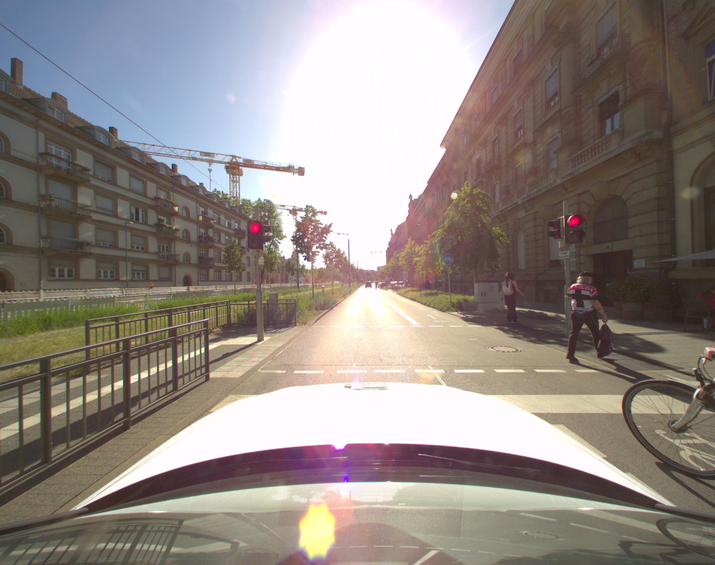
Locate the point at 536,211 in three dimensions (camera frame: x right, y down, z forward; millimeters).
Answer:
(10711, -4211, 16479)

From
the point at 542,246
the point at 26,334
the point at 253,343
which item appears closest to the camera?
the point at 253,343

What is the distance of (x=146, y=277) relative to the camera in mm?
30371

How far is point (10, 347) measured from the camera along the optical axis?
7332 millimetres

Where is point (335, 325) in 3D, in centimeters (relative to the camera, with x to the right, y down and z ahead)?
(-96, 159, 961)

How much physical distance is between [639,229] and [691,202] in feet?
5.28

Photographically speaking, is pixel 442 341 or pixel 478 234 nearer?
pixel 442 341

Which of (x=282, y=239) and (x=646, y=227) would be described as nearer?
(x=646, y=227)

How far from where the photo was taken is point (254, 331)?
8.57 meters

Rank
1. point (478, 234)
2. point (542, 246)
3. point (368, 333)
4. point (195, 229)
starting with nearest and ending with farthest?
point (368, 333) < point (478, 234) < point (542, 246) < point (195, 229)

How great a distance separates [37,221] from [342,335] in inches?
1101

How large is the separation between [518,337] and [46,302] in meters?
18.6

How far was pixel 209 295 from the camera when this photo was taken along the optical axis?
23865 millimetres

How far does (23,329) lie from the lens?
9445 millimetres

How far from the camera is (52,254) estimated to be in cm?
2080

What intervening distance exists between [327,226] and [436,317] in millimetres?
9041

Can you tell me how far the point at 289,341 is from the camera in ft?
22.9

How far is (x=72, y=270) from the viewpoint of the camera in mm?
22995

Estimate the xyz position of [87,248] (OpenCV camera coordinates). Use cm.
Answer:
(-2469, -282, 2400)

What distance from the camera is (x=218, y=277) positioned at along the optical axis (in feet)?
149

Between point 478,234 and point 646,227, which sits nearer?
point 646,227

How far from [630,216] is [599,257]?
98.2 inches

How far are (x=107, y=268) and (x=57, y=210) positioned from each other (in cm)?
658
